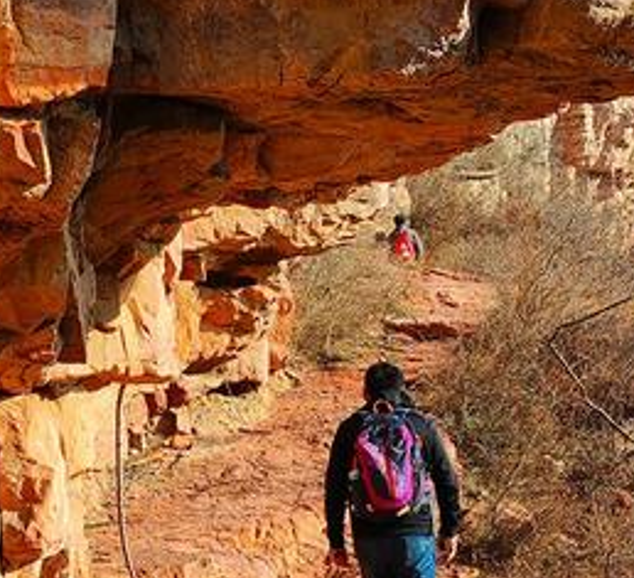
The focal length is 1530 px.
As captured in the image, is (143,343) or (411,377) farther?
(411,377)

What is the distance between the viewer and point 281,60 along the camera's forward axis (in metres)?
4.41

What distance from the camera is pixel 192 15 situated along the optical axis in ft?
14.6

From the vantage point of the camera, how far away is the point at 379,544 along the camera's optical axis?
22.0 ft

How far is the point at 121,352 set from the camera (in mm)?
5792

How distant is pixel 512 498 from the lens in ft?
32.7

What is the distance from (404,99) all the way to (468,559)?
5.30m

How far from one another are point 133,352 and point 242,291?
3372 millimetres

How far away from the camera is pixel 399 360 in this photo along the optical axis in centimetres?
1221

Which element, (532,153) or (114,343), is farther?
(532,153)

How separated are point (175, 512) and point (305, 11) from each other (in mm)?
4628

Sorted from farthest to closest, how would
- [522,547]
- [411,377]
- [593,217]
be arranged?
[593,217], [411,377], [522,547]

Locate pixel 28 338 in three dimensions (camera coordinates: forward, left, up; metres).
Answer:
(4.76, 0.90, -0.15)

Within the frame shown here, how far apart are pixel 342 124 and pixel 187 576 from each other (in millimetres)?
3249

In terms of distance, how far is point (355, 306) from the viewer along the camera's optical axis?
1258 centimetres

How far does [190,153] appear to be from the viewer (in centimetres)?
481

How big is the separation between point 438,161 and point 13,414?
175 cm

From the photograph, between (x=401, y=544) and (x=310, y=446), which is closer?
(x=401, y=544)

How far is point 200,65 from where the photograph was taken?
4471 mm

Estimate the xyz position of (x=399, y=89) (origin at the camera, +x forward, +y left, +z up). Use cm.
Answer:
(449, -24, 57)

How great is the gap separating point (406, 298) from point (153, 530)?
5.74 meters

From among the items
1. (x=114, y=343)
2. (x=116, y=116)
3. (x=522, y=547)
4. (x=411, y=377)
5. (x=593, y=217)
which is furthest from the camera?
(x=593, y=217)

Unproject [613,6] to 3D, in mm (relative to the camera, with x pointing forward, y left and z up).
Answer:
(4326, -819, 780)
